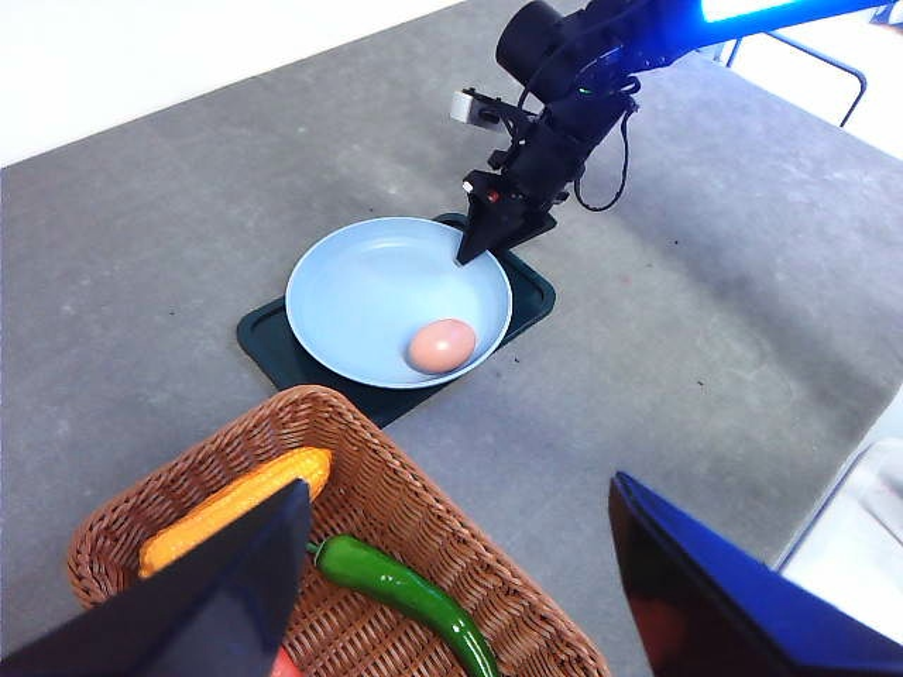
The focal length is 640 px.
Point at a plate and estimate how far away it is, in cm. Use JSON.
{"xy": [381, 278], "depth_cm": 62.6}
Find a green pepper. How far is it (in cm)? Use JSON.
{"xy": [349, 563], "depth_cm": 41.2}
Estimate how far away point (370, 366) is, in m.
0.557
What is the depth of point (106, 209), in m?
0.662
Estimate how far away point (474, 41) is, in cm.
94.9
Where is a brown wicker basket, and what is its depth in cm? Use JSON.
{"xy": [381, 499], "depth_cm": 45.3}
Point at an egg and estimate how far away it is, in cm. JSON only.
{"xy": [443, 344], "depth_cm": 53.2}
